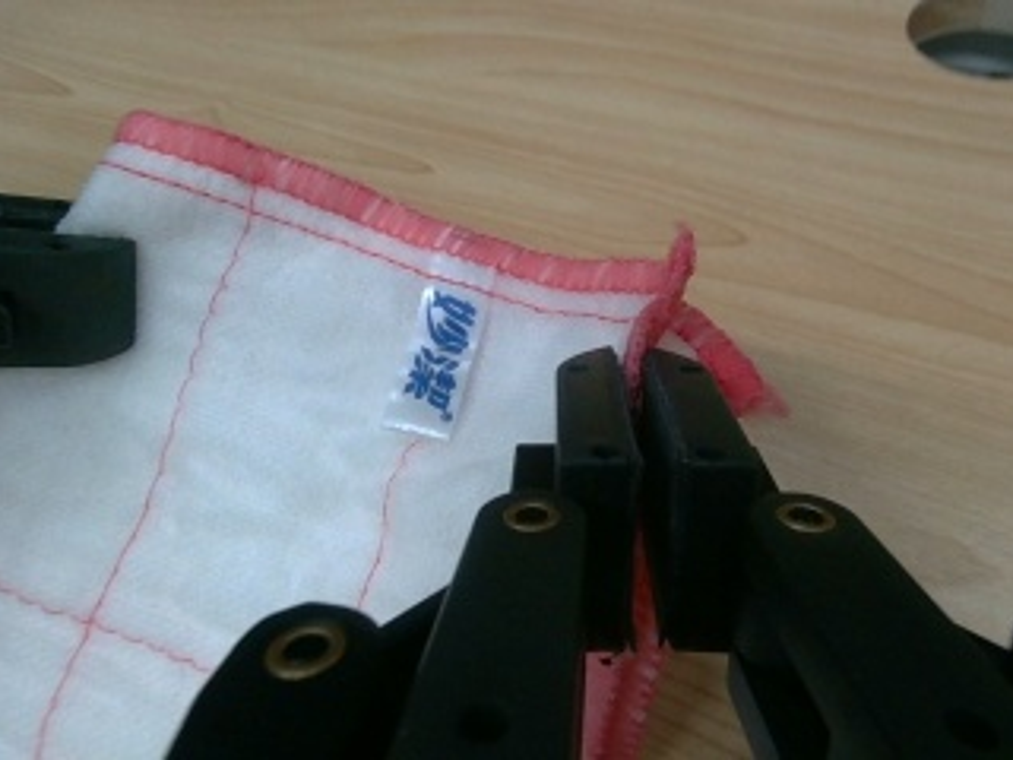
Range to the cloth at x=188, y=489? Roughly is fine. 11 cm.
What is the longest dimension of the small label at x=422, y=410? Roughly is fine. 3 cm.
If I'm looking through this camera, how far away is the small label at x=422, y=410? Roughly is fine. 11 cm.
